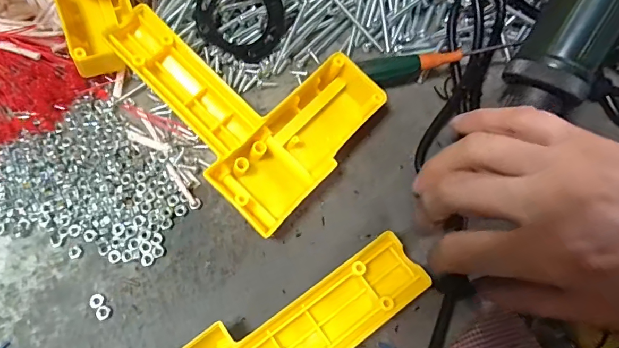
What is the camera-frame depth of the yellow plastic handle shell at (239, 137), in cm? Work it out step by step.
Edge pixels: (138, 4), (319, 184)
Real size across the view ~ 15.3 cm
Apparent size = sqrt((319 - 138)**2 + (184 - 4)**2) = 255 px
Focal length ~ 420 px
Depth = focal length * real size / apparent size = 420 * 15.3 / 255 = 25.2 cm
